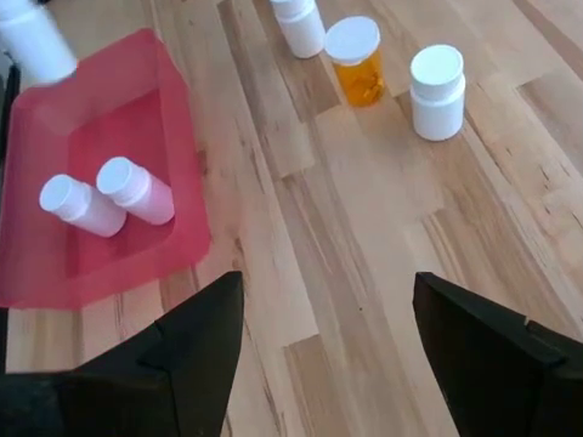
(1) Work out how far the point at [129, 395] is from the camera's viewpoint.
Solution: Roughly 4.8 centimeters
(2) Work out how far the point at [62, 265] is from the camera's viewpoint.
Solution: Roughly 41.2 centimeters
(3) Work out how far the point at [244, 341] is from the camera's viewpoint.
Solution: Roughly 32.1 centimeters
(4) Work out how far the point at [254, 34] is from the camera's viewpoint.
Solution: Roughly 45.1 centimeters
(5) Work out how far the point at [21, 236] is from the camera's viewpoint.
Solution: Roughly 38.2 centimeters
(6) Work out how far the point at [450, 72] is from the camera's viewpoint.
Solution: Roughly 26.8 centimeters
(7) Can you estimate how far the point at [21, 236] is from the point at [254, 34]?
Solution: Roughly 32.3 centimeters
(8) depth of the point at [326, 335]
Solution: Roughly 30.1 centimeters
